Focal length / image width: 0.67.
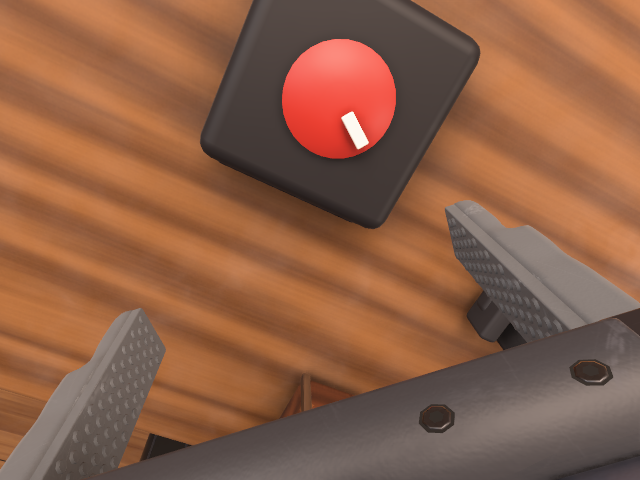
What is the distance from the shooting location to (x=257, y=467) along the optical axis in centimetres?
6.0

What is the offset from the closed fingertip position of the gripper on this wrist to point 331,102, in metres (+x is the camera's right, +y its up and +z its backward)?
(0.014, 0.096, -0.103)

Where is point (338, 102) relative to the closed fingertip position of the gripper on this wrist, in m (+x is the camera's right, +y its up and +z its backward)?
(0.019, 0.096, -0.103)

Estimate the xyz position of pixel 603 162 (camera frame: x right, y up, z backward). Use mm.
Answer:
(227, 62, -349)

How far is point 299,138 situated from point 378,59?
0.066m

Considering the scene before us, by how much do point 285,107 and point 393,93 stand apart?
66mm

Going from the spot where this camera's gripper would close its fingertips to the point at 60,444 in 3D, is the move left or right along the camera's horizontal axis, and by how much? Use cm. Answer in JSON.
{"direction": "left", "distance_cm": 5.2}

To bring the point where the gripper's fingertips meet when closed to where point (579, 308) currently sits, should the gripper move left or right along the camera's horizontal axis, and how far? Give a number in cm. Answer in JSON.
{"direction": "right", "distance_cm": 5.8}

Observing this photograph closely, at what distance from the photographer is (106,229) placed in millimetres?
344

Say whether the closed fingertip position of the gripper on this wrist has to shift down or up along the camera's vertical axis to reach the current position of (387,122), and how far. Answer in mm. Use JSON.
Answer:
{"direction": "up", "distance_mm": 88}

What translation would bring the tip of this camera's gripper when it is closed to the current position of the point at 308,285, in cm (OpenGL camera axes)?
(-0.2, -2.5, -22.0)

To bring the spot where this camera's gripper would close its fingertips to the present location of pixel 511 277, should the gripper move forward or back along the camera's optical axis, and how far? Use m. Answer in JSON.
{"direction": "back", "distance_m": 0.051}

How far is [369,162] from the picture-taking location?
0.285 meters

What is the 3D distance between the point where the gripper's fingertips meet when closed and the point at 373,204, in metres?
0.153

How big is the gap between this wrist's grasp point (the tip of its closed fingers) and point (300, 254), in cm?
20.8

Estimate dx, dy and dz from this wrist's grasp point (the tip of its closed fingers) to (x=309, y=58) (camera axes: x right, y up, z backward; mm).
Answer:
(1, 120, -98)

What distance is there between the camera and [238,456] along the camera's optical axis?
0.063 metres

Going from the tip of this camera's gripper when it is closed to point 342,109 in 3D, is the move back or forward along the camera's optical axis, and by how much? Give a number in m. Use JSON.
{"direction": "forward", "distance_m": 0.105}

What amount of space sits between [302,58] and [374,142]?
0.067 meters

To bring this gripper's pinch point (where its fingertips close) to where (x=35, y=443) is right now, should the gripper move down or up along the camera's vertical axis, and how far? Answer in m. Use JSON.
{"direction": "down", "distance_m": 0.033}
